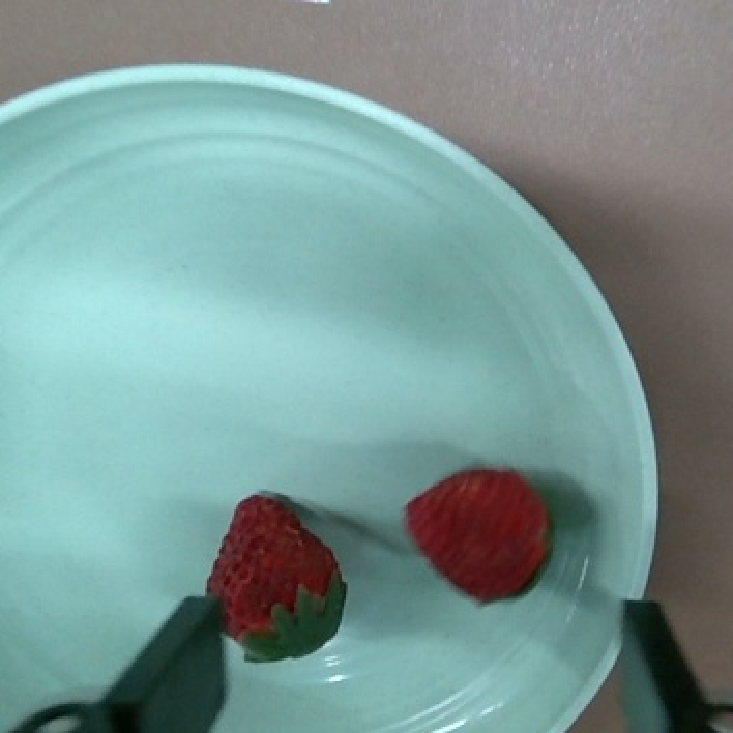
So how far away from us is the pale mint-green plate seen at <164, 292> in this picture, in mm? No need to be exact. Tell me briefly.
It's roughly 193mm from the lens.
Report fingertip-to-strawberry seen at <280, 584> range. I need it in mm. No need to be exact. Tell me briefly.
39mm away.
In its own camera frame, must the tool tip rise or drop to point straight at the pale mint-green plate seen at <164, 292>? Tell me briefly.
That's a move up.
Does the end effector have to travel left to line up with the pale mint-green plate seen at <164, 292>?
yep
